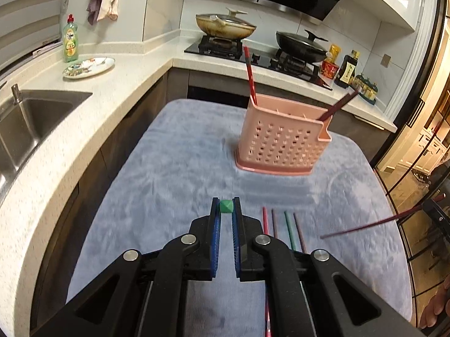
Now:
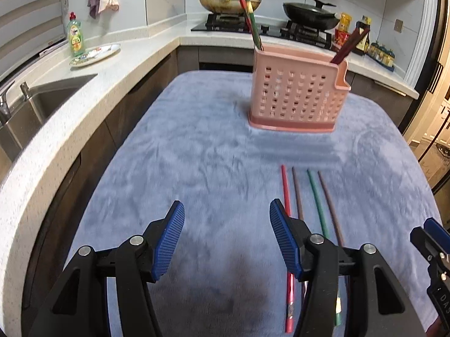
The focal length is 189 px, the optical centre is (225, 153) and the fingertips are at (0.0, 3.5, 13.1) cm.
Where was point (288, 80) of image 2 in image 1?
[277, 133]
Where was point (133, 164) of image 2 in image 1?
[130, 198]
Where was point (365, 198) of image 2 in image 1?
[333, 236]
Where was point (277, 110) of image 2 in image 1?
[263, 157]
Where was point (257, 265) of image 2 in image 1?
[242, 290]
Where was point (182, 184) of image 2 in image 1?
[177, 221]
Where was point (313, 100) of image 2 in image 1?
[296, 149]
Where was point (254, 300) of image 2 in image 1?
[240, 317]
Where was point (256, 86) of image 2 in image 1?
[247, 134]
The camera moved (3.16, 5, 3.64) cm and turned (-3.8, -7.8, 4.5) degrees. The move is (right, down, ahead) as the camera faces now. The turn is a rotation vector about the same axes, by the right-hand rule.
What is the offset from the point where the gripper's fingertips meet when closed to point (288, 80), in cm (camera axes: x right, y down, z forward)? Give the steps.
In image 1: (277, 133)
Lens distortion: too large to triangulate
Depth by eye ≈ 27.7 cm
Right of the camera ≈ 10.1 cm
Down from the camera ≈ -11.7 cm
From the fingertips = (right, down, depth) − fingertips = (10.1, -11.7, 27.7) − (0.0, 3.5, 13.1) = (10.1, -15.2, 14.6) cm
Between the fingers? no
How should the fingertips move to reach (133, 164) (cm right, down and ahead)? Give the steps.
In image 1: (130, 198)
Lens distortion: too large to triangulate
Depth by eye ≈ 27.7 cm
Right of the camera ≈ -14.8 cm
Down from the camera ≈ 1.8 cm
From the fingertips = (right, down, depth) − fingertips = (-14.8, 1.8, 27.7) − (0.0, 3.5, 13.1) = (-14.8, -1.7, 14.6) cm
Between the fingers? no
